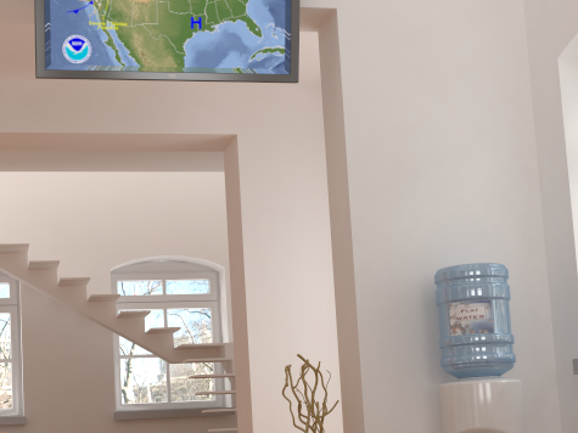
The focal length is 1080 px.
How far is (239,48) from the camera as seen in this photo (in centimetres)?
577

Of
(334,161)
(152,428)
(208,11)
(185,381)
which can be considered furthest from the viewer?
(185,381)

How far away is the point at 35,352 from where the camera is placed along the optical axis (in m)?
11.5

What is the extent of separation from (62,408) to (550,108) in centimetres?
709

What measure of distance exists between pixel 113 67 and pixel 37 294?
21.3 feet

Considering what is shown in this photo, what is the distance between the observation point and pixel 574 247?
5828mm

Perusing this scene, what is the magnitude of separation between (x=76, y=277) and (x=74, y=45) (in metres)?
5.41

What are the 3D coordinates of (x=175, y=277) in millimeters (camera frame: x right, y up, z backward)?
(-1306, -708, -12388)

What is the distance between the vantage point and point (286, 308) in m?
8.20

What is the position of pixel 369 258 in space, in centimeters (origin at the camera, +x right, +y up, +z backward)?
(43, -23, -583)

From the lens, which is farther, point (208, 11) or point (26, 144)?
point (26, 144)

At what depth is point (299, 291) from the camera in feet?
27.1

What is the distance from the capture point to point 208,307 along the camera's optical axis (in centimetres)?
1241

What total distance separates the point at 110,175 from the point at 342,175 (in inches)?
257

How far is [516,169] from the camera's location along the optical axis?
6176 millimetres

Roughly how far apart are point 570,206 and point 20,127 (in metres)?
4.08

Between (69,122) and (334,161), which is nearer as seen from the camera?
(334,161)

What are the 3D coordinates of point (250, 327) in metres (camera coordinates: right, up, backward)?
(-0.29, -0.84, -8.09)

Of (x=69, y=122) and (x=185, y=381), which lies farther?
(x=185, y=381)

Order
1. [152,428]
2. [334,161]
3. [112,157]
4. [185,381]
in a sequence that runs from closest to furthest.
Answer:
[334,161], [112,157], [152,428], [185,381]

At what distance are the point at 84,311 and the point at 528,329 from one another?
6.10 meters

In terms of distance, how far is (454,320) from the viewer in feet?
18.1

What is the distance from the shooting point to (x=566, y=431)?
5876 mm
